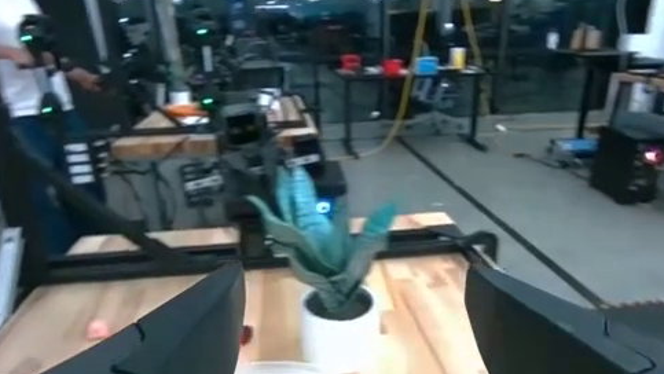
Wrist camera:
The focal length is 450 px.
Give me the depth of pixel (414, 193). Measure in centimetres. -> 351.1 centimetres
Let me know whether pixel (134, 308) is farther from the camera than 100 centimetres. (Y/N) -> N
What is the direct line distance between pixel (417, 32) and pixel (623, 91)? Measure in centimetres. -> 182.7 centimetres
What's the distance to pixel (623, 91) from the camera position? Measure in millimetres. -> 3659 millimetres
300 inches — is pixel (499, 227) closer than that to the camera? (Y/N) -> Y
